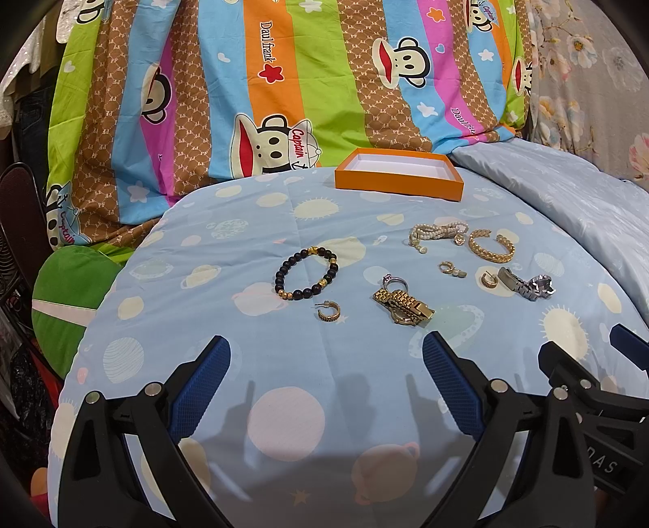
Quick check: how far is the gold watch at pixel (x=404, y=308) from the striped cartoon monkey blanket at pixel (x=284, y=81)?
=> 62 centimeters.
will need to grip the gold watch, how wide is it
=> 2 centimeters.
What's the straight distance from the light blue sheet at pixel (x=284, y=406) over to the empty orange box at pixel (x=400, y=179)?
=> 34 centimeters.
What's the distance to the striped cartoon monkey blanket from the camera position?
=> 51 centimeters.
